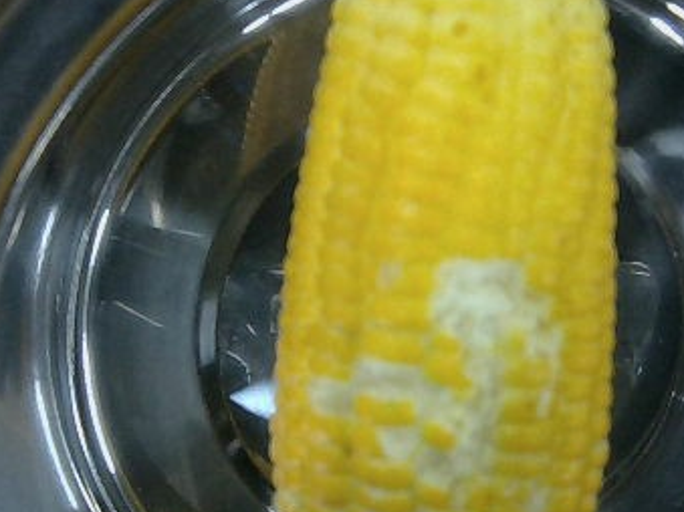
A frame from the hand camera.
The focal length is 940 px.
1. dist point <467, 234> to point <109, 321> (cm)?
13.5 centimetres
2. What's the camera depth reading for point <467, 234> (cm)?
12.0 centimetres
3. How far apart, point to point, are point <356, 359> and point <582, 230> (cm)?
3.5 centimetres
